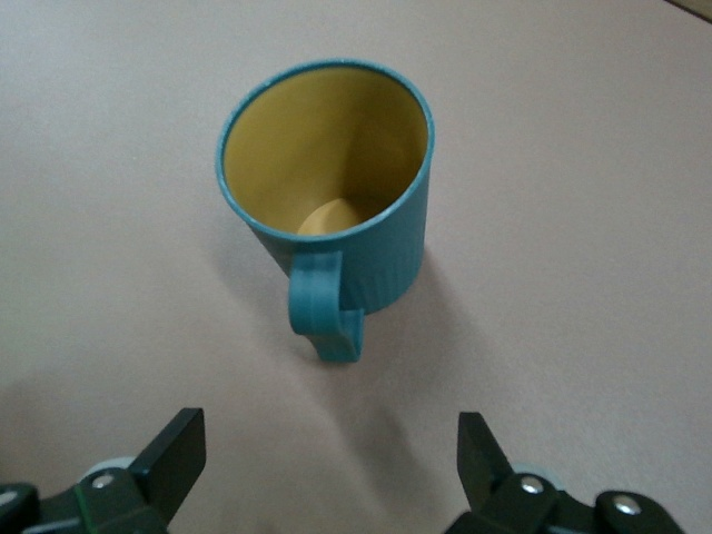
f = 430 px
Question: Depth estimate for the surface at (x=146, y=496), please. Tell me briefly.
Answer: The surface at (x=146, y=496) sits 112mm from the camera.

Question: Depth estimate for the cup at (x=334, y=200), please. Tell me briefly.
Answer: The cup at (x=334, y=200) sits 254mm from the camera.

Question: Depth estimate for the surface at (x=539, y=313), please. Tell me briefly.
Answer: The surface at (x=539, y=313) sits 219mm from the camera.

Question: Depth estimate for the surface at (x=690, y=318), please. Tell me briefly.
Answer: The surface at (x=690, y=318) sits 209mm from the camera.

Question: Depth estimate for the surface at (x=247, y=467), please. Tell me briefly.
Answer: The surface at (x=247, y=467) sits 205mm from the camera.

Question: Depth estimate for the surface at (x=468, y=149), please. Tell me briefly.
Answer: The surface at (x=468, y=149) sits 264mm from the camera.

